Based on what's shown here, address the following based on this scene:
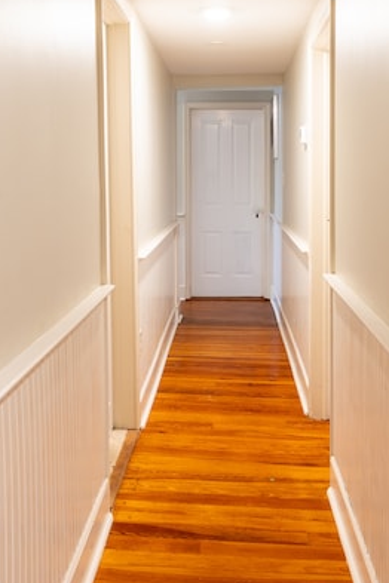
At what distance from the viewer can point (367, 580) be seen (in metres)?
2.25

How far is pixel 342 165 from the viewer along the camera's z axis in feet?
8.70

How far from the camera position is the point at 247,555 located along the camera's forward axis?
2.58 m

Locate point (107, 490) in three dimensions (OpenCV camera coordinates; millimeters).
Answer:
(-334, 753, 2790)

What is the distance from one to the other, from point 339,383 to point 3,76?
185 centimetres

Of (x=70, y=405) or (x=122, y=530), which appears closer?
(x=70, y=405)

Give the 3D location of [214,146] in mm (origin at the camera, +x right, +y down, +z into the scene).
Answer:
(211, -1535, 6993)

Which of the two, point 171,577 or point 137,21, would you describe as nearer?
point 171,577

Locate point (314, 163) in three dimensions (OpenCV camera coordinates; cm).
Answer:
(67, -72, 373)

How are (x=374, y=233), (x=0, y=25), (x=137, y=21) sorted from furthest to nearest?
(x=137, y=21), (x=374, y=233), (x=0, y=25)

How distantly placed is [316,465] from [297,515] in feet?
1.62

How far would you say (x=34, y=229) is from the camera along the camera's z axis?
1.77 meters

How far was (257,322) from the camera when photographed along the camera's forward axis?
20.3ft

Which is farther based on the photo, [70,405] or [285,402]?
[285,402]

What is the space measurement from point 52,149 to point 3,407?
76 cm

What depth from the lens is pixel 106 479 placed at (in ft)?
9.12

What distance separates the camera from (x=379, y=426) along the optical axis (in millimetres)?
2040

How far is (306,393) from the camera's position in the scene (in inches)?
158

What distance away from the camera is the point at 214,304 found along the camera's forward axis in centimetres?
698

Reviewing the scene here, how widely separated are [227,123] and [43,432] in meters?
5.56

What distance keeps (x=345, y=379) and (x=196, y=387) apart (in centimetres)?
188

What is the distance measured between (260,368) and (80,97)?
2956 mm

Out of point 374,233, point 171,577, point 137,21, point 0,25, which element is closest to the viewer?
point 0,25
